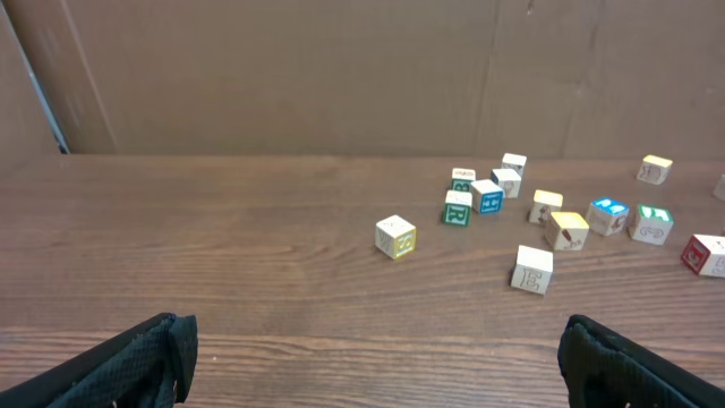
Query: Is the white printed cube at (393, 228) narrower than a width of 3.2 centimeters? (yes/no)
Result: No.
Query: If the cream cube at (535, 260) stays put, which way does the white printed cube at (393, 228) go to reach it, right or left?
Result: right
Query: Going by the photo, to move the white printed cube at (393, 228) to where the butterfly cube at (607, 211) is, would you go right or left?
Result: right
